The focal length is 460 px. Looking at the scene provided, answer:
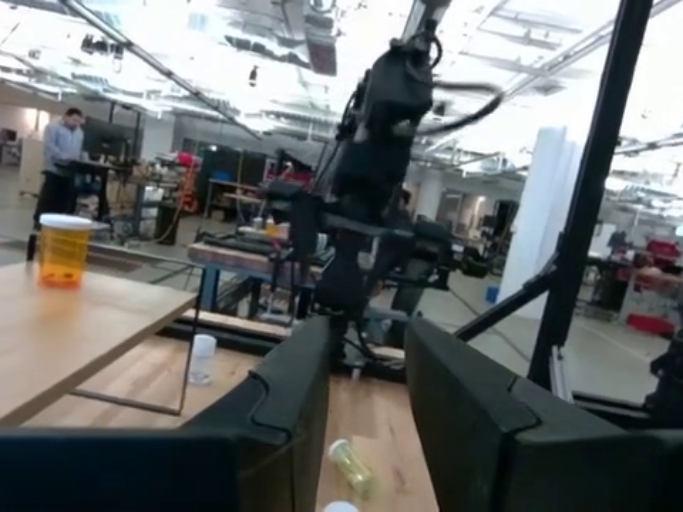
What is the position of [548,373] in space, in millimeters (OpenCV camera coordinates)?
(342, 194, 762)

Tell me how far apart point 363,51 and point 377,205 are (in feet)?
14.33

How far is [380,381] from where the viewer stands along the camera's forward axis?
75.4cm

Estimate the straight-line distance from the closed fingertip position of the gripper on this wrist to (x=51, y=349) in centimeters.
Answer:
27.3

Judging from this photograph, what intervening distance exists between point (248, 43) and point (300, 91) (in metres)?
0.71

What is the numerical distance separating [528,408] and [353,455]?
1.617 feet

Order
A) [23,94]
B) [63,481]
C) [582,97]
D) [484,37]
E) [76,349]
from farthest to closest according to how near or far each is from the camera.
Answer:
[23,94] > [582,97] > [484,37] > [76,349] > [63,481]

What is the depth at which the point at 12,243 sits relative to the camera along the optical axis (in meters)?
3.98

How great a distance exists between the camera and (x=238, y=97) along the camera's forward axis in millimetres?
4823

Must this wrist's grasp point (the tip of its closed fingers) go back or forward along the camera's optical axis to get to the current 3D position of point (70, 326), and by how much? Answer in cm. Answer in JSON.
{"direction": "forward", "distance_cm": 23.0}

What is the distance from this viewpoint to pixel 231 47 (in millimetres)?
4751

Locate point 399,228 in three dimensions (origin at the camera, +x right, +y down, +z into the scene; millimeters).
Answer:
(58, -28, 469)

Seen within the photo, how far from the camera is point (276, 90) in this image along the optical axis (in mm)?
4840

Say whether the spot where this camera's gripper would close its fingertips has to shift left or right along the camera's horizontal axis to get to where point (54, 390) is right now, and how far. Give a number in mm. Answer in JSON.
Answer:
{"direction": "left", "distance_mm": 168}

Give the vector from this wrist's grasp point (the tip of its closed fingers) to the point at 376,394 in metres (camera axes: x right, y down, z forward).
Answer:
(0.045, 0.190, 0.588)

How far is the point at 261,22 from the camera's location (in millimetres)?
4382

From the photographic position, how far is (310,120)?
4921 mm

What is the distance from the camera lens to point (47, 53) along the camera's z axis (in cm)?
462.6

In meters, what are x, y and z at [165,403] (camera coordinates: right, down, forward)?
(-0.211, 0.177, 0.547)

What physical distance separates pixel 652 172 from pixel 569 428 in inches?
230.97

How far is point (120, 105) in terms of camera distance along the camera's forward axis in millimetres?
4766

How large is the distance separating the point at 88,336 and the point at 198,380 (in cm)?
31.5

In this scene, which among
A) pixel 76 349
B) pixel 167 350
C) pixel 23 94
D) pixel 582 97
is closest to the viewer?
pixel 76 349

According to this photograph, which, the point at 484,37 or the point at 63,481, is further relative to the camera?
the point at 484,37

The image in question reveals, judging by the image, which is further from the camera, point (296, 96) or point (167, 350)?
point (296, 96)

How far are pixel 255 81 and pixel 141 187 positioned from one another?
1.61m

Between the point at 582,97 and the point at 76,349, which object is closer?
the point at 76,349
